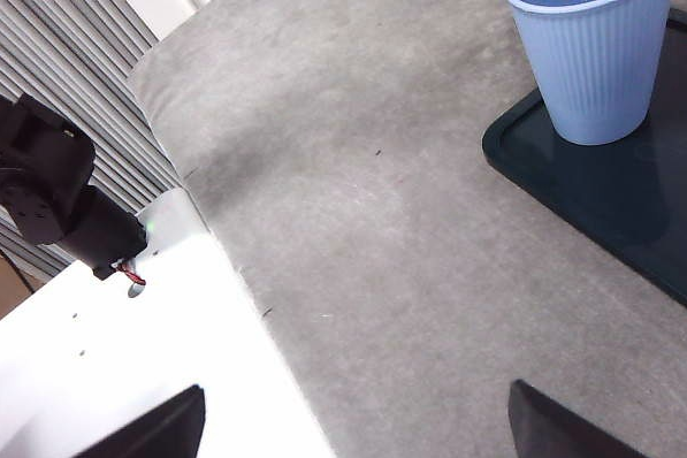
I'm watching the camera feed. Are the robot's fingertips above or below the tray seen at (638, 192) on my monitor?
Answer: In the camera image, the robot's fingertips are below the tray seen at (638, 192).
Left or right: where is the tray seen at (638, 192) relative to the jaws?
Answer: Right, as far as I can tell.
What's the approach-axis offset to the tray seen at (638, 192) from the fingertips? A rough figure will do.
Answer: Still 8 in.
